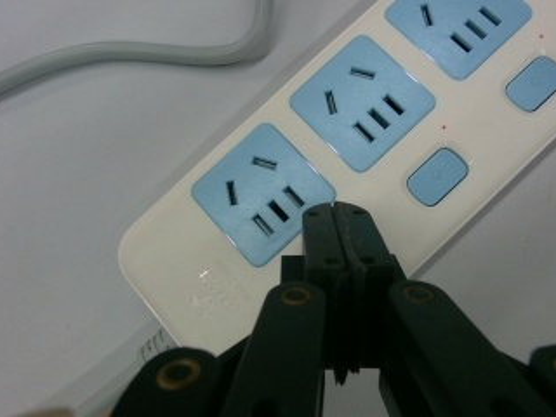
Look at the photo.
> Checking: how far is the surface at [478, 56] from my camera right now? No need to be exact.
Along the camera's viewing axis, the surface at [478, 56] is 11 centimetres out.
> does the surface at [122, 264] sit further than 7 centimetres away from the lens
yes
> What's the depth of the switch button seen at [436, 176] in this frame? No need to be exact.
The distance from the camera to the switch button seen at [436, 176] is 11 centimetres.
> How far from the camera would you say the surface at [551, 124] is? No need to be exact.
From where the picture was taken, the surface at [551, 124] is about 11 centimetres away.
> Please report the distance between the lens and the surface at [364, 268]. No need to be exact.
The picture puts the surface at [364, 268] at a depth of 7 centimetres.
